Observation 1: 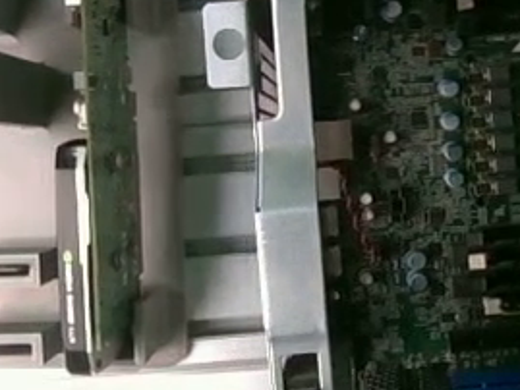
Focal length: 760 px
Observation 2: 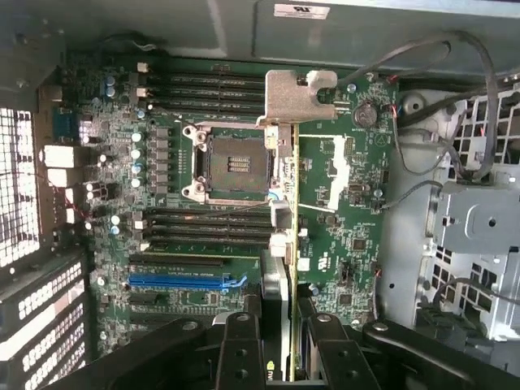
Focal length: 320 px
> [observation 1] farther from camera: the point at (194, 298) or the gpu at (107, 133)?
Probably the point at (194, 298).
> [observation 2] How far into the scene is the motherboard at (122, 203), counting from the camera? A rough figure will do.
Estimated at 300 mm.
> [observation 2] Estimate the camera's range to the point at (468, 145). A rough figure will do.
It's 289 mm away.
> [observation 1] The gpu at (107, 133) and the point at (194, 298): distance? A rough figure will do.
Around 104 mm, point to point.
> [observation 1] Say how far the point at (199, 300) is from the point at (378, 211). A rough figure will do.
I'd say 100 mm.
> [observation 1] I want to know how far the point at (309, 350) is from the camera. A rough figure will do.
Somewhere near 207 mm.
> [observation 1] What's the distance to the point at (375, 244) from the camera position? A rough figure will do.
340 mm from the camera.
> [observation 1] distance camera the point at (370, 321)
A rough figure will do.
Around 353 mm.
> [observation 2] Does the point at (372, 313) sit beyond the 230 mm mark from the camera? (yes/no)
yes
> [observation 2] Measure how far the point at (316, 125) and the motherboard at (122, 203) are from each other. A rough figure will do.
Around 196 mm, point to point.
